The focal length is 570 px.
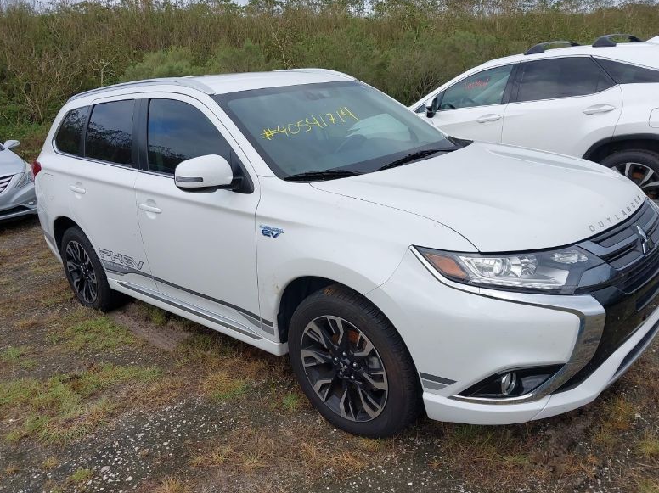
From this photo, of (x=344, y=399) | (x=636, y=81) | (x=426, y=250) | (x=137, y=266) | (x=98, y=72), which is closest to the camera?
(x=426, y=250)

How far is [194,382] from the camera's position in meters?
3.54

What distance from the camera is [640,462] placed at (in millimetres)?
2574

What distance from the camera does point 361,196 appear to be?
8.83 ft

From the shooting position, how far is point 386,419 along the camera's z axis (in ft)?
8.76

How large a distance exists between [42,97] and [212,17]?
188 inches

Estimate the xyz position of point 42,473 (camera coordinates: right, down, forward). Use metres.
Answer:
(-1.44, 1.14, 2.85)

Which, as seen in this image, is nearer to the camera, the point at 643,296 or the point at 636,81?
the point at 643,296

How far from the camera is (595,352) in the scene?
2.33 metres

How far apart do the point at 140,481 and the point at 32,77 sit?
483 inches

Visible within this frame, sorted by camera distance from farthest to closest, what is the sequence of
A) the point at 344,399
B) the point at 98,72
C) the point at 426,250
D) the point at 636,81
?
the point at 98,72 > the point at 636,81 > the point at 344,399 > the point at 426,250

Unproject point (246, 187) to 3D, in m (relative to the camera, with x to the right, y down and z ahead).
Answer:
(-0.44, -0.31, 3.00)

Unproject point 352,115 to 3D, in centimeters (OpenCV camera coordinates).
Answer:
(14, -82, 357)

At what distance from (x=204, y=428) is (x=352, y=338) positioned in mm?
1022

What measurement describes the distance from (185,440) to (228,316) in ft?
2.35

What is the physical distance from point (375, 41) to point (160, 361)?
11664 mm

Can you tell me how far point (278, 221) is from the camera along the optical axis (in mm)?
2824

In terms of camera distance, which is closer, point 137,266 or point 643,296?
point 643,296

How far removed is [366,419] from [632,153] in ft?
13.4

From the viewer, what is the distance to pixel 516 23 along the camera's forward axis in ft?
47.7

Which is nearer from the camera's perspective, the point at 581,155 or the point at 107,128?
the point at 107,128

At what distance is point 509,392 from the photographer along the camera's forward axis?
2351 mm

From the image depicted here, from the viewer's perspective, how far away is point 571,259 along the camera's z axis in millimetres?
2331
